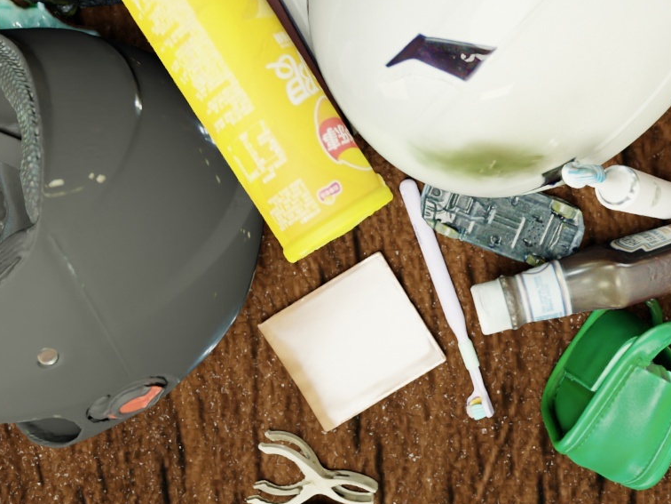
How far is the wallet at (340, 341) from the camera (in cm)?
62.9
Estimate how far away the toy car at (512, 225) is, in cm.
58.8
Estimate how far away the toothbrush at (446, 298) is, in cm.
61.4
